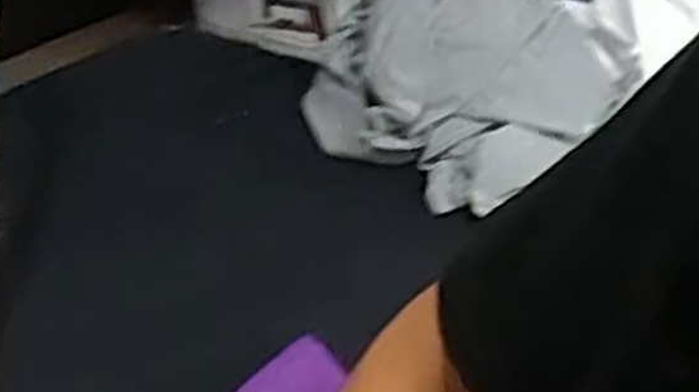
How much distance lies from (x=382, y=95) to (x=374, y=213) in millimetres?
154

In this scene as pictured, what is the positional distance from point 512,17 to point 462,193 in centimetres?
26.3

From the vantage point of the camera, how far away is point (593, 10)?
1321 millimetres

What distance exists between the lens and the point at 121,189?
1.20 m

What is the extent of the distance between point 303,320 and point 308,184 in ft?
0.54

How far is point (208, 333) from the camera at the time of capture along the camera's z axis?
104.3 cm

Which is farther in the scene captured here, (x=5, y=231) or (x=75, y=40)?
(x=75, y=40)

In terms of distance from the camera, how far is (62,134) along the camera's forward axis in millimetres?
1236

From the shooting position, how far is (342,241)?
3.626 ft

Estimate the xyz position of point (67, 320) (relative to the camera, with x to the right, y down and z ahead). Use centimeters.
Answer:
(-30.3, 13.4, 102.2)

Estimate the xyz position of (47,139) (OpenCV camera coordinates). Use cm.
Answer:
(-38.5, -7.4, 122.1)

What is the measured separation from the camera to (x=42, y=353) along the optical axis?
0.99 m

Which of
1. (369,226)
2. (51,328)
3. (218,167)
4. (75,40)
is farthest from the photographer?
(75,40)

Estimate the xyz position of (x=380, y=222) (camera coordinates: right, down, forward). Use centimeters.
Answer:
(3.3, 3.0, 111.5)

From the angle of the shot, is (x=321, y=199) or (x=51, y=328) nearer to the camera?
(x=51, y=328)

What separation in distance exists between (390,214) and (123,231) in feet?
1.04

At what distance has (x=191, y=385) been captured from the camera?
104.2cm

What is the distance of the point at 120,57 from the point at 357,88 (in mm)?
369

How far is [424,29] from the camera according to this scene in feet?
3.87

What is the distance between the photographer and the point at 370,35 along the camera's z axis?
121.2 cm

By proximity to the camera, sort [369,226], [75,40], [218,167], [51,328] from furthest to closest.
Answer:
[75,40]
[218,167]
[369,226]
[51,328]

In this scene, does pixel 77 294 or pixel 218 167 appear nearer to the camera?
pixel 77 294

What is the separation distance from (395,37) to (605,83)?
26.1cm
